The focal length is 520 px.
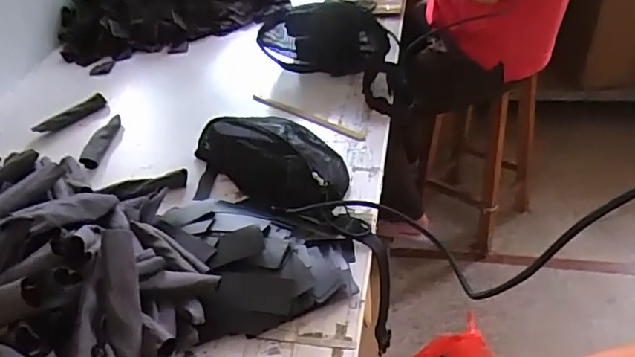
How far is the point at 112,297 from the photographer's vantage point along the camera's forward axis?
535mm

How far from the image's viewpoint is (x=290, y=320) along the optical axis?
0.611 meters

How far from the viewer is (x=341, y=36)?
1.076 m

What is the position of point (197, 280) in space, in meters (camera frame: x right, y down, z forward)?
(-0.140, 0.119, 0.591)

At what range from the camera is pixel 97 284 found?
53.2cm

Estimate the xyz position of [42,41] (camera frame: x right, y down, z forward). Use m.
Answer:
(-0.633, -0.315, 1.183)

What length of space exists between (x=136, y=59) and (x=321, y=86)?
1.554 feet

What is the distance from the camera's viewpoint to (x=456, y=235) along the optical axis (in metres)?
1.857

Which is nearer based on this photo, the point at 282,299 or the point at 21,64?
the point at 282,299

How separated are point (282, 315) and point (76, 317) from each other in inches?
8.78

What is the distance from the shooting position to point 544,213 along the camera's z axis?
184.8 cm

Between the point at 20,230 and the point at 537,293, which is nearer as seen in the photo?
the point at 20,230

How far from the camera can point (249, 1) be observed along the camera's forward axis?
53.11 inches

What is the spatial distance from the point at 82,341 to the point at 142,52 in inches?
34.22

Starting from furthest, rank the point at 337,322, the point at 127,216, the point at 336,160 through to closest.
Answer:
the point at 336,160 → the point at 127,216 → the point at 337,322

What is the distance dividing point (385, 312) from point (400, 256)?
0.896m

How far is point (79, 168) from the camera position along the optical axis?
870 millimetres

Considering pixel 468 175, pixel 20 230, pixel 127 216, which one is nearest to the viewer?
pixel 20 230

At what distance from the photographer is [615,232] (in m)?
1.658

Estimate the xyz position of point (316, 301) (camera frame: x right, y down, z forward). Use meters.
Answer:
(-0.001, 0.147, 0.612)

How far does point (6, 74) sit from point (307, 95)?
72.8cm

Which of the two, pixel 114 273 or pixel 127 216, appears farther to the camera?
pixel 127 216

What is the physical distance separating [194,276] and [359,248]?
0.744ft
